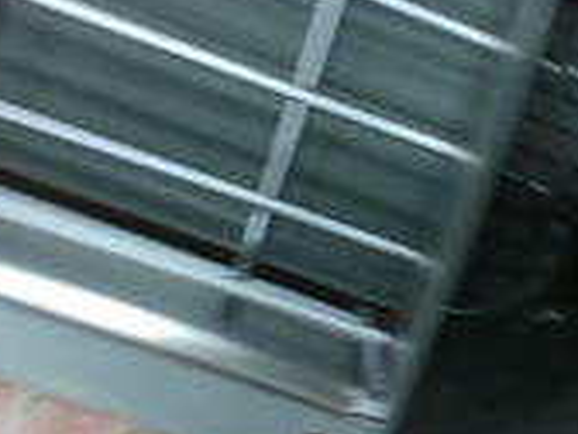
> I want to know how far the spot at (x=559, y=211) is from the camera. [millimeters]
274 mm
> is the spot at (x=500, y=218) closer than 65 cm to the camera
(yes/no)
Yes
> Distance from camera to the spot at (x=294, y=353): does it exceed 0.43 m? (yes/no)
No
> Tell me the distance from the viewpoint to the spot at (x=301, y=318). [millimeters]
249 mm
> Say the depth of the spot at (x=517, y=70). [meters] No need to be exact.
0.17 m
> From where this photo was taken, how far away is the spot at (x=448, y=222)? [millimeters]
188 mm
